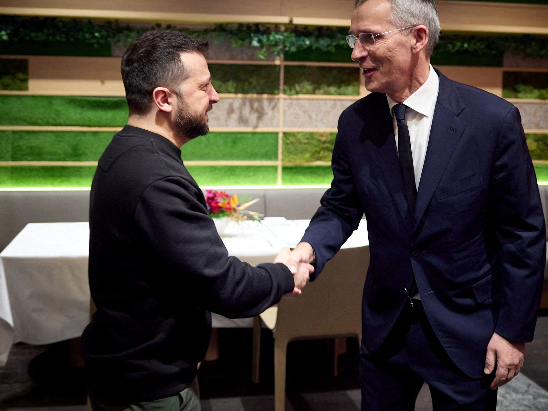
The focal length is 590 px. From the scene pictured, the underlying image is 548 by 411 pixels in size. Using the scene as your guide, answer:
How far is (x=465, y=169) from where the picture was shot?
4.70 ft

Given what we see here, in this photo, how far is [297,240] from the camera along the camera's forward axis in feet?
10.2

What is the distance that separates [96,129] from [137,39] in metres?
3.31

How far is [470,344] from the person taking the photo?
1462 millimetres

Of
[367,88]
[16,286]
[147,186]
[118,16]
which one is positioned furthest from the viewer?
[118,16]

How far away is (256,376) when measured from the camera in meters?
3.23

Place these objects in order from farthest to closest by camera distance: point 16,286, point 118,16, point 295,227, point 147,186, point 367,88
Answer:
point 118,16
point 295,227
point 16,286
point 367,88
point 147,186

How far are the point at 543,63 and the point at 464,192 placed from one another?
425 centimetres

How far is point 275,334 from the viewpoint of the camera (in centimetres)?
272

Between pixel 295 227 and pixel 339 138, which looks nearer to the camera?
pixel 339 138

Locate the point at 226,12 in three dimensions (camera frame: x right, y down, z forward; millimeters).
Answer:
(-375, -1519, 4656)

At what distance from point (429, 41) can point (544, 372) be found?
2637 millimetres

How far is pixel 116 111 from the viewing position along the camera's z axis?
463 centimetres

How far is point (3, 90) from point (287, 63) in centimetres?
218

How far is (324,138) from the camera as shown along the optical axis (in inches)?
192

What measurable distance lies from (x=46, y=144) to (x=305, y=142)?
204 centimetres

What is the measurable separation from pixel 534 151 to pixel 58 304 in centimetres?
412

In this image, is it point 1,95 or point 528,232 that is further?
point 1,95

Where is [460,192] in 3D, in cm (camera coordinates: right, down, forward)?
(46, -3, 143)

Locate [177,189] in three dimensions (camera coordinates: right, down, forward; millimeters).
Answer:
(-209, -35, 1287)

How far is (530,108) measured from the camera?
5.08 meters

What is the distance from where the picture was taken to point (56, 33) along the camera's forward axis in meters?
4.34
